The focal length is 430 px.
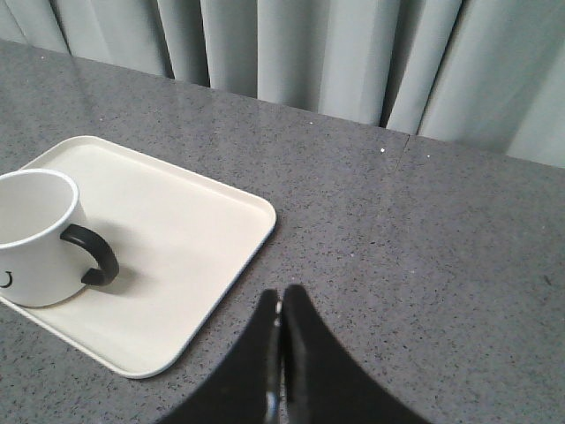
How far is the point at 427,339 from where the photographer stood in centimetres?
36.9

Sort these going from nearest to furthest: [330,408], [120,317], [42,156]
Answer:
[330,408], [120,317], [42,156]

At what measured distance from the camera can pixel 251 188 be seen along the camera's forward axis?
0.51m

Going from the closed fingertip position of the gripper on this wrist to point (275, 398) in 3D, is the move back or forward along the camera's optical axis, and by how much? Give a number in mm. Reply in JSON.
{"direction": "back", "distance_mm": 49}

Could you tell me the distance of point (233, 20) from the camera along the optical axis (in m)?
0.62

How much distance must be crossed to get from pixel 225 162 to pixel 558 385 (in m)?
0.40

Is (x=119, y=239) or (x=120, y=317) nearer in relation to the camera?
(x=120, y=317)

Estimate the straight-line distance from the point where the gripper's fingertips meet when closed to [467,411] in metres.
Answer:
0.28

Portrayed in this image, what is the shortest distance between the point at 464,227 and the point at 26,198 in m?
0.43

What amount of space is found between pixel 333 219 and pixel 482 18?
10.47 inches

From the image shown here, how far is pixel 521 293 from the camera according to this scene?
40.3cm

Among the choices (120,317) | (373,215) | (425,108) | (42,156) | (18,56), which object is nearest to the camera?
(120,317)

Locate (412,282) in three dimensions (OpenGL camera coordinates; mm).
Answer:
(125, -76, -412)

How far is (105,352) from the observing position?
0.36 m

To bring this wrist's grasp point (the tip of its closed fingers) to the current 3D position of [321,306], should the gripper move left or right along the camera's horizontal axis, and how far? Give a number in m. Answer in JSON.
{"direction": "right", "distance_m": 0.035}

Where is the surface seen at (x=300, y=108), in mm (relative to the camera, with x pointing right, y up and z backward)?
(32, 144, -668)

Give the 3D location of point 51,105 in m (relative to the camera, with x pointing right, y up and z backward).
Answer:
(-0.331, 0.140, -0.637)

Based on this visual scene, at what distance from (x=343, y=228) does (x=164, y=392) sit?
23.3 centimetres

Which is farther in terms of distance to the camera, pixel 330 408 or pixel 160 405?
pixel 160 405

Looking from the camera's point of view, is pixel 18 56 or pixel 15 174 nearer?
pixel 15 174

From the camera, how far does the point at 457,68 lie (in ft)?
1.68

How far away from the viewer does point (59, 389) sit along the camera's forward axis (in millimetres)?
337

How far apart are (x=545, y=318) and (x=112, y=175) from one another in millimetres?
472

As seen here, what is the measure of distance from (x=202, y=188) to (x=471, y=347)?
31.6 cm

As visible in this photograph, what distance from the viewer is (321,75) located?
2.049 ft

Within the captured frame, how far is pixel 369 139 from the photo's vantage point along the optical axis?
581 mm

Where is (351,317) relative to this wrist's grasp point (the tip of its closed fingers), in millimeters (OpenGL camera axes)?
(60, -70, -267)
